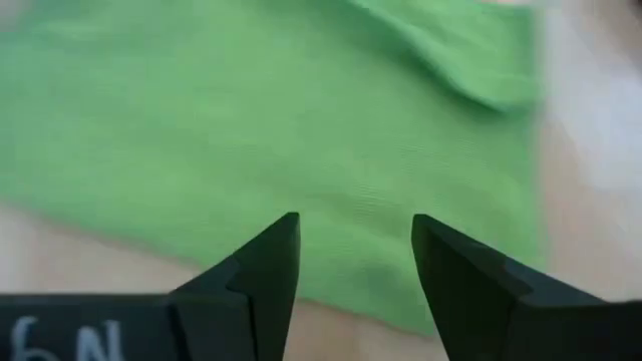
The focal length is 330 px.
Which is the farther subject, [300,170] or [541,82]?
[541,82]

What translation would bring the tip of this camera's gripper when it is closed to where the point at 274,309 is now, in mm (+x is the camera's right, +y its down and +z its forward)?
(-21, 11, -34)

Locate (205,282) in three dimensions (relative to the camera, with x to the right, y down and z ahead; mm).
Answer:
(-22, 20, 64)

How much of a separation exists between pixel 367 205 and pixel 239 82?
9.8 centimetres

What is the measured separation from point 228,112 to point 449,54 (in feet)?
0.450

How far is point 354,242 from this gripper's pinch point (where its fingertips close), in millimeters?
46

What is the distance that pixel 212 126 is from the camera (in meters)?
0.171

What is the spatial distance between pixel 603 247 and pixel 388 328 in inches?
4.59

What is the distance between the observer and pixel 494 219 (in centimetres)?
16.2

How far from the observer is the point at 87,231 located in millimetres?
147

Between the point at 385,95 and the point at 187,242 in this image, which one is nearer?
the point at 187,242

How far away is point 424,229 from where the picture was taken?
0.307 ft

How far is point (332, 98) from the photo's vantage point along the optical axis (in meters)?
0.181

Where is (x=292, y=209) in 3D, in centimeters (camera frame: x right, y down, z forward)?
(-1.3, 1.4, 15.7)

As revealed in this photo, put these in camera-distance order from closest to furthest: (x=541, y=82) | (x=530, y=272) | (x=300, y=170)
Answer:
(x=530, y=272) → (x=300, y=170) → (x=541, y=82)

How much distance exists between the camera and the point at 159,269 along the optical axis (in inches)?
5.65

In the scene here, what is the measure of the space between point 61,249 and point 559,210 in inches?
9.43

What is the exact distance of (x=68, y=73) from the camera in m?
0.177

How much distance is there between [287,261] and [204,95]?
12.6 cm

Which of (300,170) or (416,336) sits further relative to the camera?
(300,170)

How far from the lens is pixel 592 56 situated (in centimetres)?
20.5

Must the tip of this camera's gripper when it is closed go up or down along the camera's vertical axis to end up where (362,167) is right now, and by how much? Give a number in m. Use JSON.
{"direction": "up", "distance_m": 0.025}

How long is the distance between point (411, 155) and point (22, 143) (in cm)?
19.7

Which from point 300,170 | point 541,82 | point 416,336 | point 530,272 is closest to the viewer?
point 530,272

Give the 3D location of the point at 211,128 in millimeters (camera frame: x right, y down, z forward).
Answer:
(-57, -27, 170)

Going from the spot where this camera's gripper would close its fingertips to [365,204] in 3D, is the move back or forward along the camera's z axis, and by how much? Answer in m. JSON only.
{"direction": "forward", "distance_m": 0.051}

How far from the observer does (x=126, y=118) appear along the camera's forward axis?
16.9 cm
